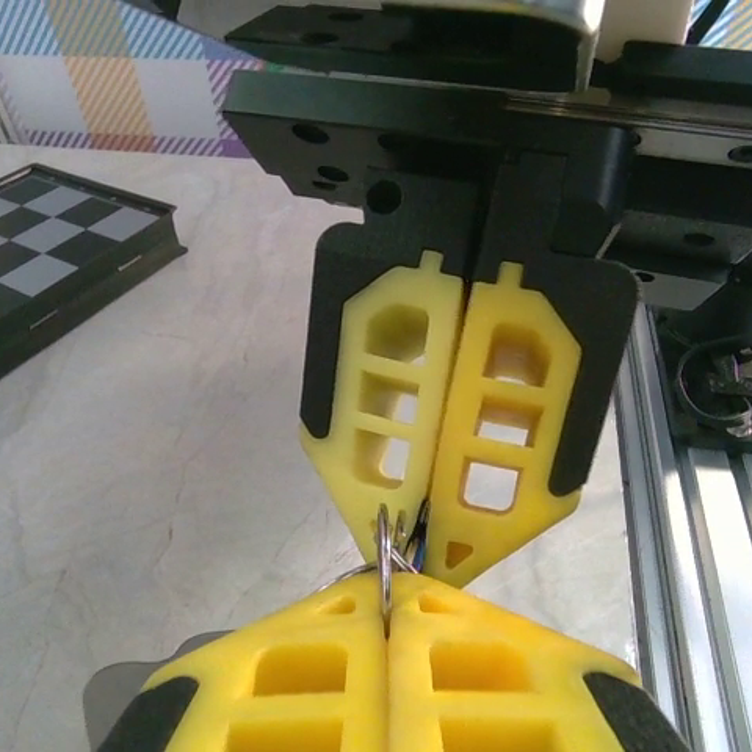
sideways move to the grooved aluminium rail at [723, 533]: 17.6 cm right.
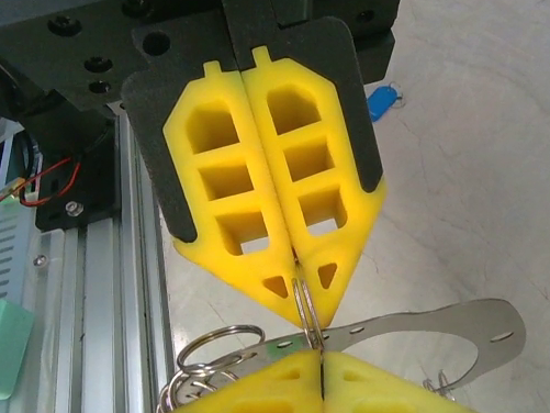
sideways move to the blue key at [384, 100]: 6.2 cm right.
